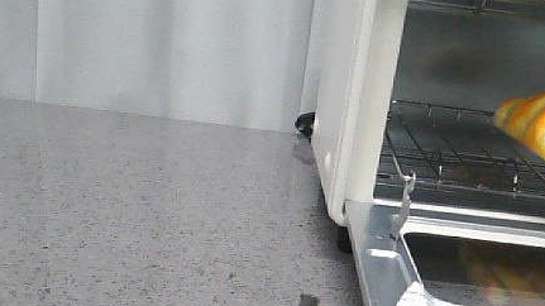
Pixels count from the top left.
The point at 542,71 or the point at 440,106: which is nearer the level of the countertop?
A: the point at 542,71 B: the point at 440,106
B
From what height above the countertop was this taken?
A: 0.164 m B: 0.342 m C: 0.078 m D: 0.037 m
A
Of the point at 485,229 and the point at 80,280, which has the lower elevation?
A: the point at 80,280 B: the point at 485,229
A
